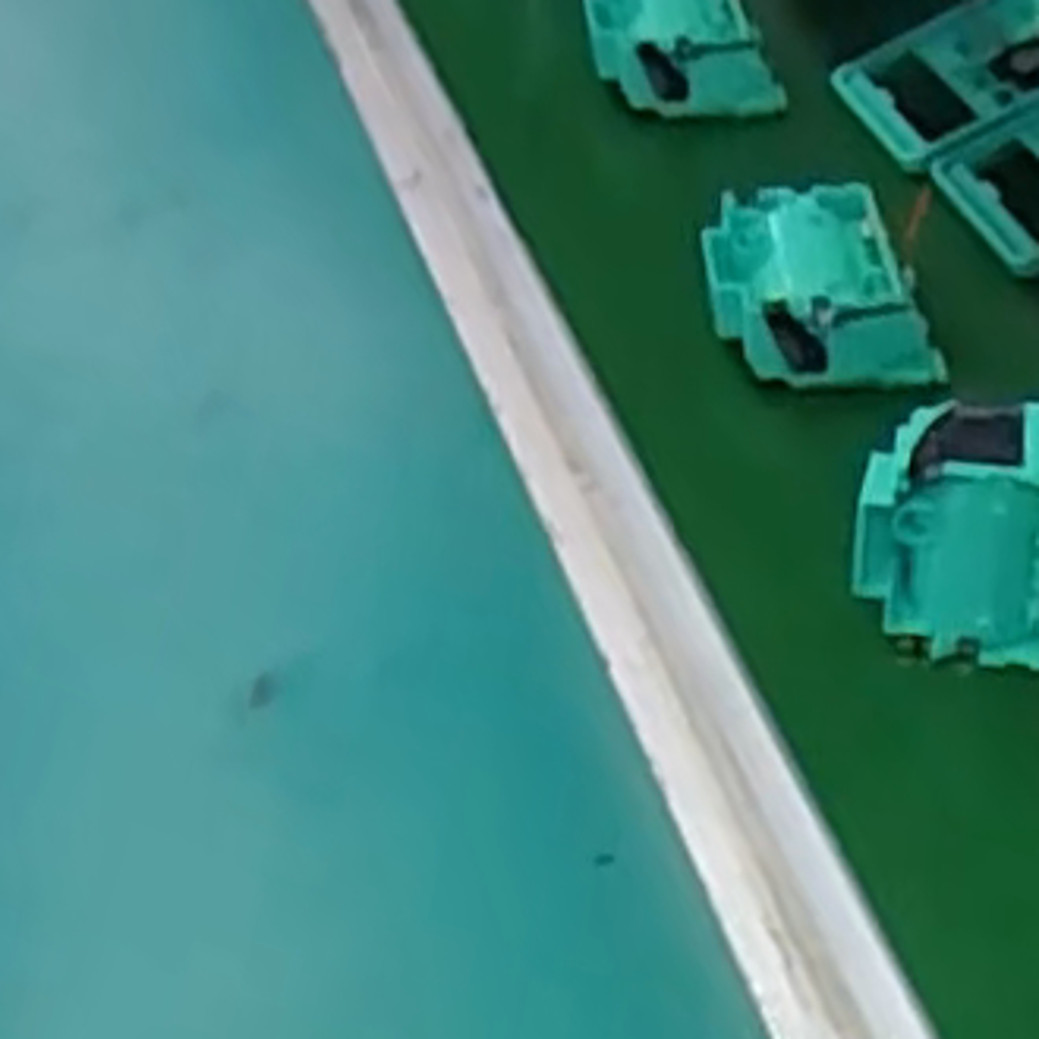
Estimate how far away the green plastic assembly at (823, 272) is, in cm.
69.6
